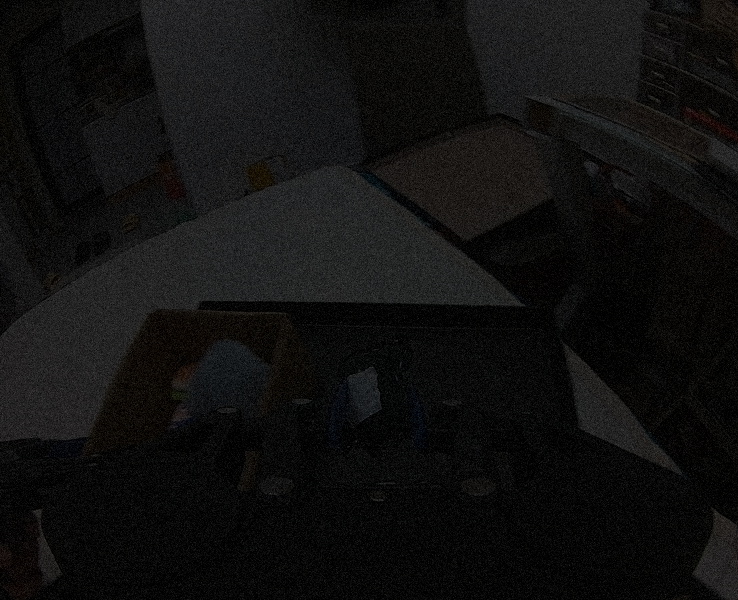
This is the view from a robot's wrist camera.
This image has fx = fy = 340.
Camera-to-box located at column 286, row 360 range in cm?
25.3
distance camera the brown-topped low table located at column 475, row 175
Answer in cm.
63.2
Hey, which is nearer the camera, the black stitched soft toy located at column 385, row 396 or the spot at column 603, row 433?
black stitched soft toy located at column 385, row 396
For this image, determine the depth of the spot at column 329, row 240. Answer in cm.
51.9
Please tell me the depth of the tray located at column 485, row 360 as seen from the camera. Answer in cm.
33.7
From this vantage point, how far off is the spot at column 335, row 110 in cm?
150.5
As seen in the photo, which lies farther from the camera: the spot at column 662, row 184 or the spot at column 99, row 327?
spot at column 99, row 327
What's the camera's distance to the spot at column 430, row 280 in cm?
43.0
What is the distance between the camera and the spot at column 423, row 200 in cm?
60.2
